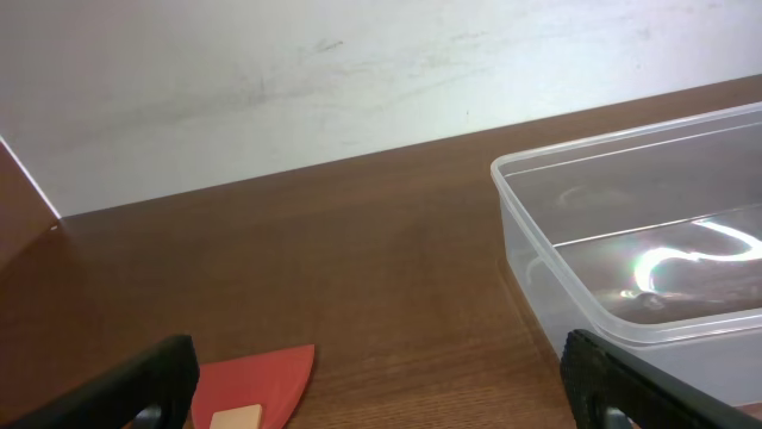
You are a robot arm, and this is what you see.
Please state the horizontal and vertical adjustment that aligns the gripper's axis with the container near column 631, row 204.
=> 8.6 inches to the right, 2.6 inches down
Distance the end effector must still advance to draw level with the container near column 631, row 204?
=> Approximately 9.3 inches
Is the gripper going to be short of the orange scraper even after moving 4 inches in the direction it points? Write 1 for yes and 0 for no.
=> 1
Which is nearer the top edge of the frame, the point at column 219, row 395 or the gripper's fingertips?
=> The gripper's fingertips
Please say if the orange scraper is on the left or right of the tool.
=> Left
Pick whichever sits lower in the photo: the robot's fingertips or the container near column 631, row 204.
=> The robot's fingertips
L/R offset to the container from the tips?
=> 8.6 inches to the right
